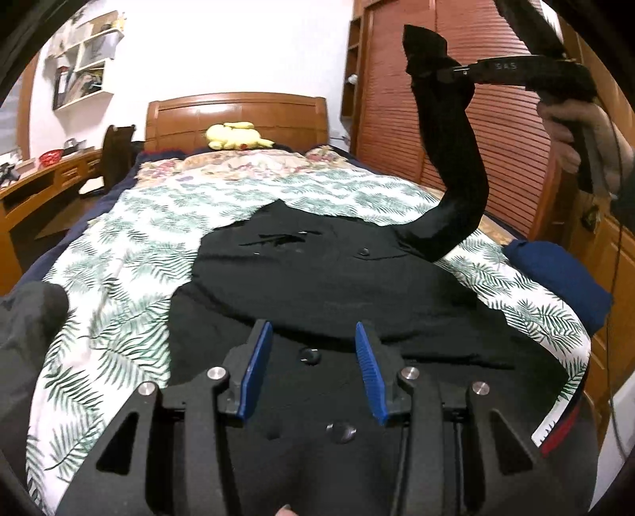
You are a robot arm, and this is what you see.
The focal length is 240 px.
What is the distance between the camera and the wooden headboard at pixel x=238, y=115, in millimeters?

About 1516 millimeters

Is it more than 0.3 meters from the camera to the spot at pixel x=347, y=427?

No

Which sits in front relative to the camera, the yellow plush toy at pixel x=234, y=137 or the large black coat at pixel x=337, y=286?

The large black coat

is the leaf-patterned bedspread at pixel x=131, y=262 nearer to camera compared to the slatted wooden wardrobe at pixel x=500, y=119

Yes

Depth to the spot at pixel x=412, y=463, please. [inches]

About 1.6 inches

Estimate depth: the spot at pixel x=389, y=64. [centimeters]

About 110.1 centimeters

